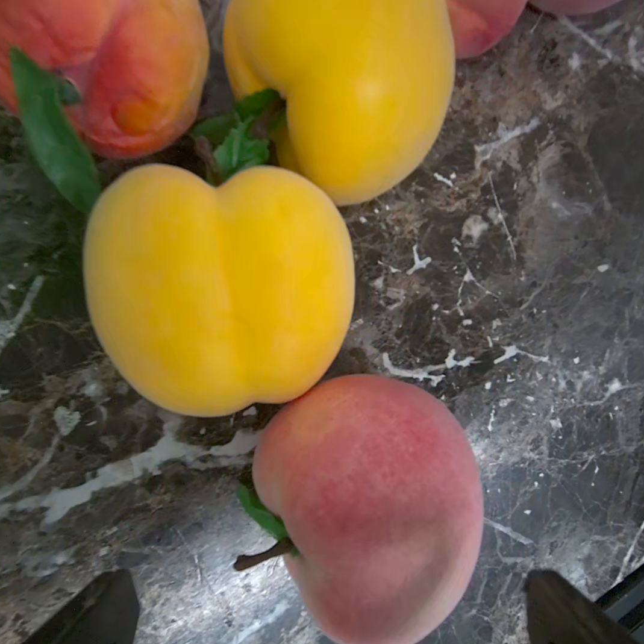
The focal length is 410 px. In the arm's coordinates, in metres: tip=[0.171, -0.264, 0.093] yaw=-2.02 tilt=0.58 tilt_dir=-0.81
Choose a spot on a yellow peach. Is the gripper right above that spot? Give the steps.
Yellow peach: at (216, 288)
Spot straight below the gripper: (314, 560)
Gap right in the picture ≈ -0.027 m
Gap up in the picture ≈ 0.068 m
Picture right, in the arm's axes = (cos(yaw), sin(yaw)) = (cos(-2.02), sin(-2.02)) = (-0.434, -0.901)
Picture up, in the arm's axes = (-sin(yaw), cos(yaw)) = (0.901, -0.434)
Move = gap right × picture right + gap up × picture up = -0.027 × (-0.434, -0.901) + 0.068 × (0.901, -0.434) = (0.073, -0.005) m
New position = tip + move = (0.171, -0.264) + (0.073, -0.005) = (0.244, -0.269) m
Distance to move = √(0.073² + (-0.005)²) = 0.073 m
Lined up (within 0.02 m)? 0.073 ≥ 0.02, so no
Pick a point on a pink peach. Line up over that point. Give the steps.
Pink peach: at (370, 512)
Spot straight below the gripper: (314, 560)
Gap right in the picture ≈ 0.014 m
Gap up in the picture ≈ 0.013 m
Picture right, in the arm's axes = (cos(yaw), sin(yaw)) = (cos(-2.02), sin(-2.02)) = (-0.434, -0.901)
Picture up, in the arm's axes = (-sin(yaw), cos(yaw)) = (0.901, -0.434)
Move = gap right × picture right + gap up × picture up = 0.014 × (-0.434, -0.901) + 0.013 × (0.901, -0.434) = (0.006, -0.018) m
New position = tip + move = (0.171, -0.264) + (0.006, -0.018) = (0.177, -0.282) m
Distance to move = √(0.006² + (-0.018)²) = 0.019 m
Lined up to begin with (within 0.02 m)? 0.019 < 0.02, so yes
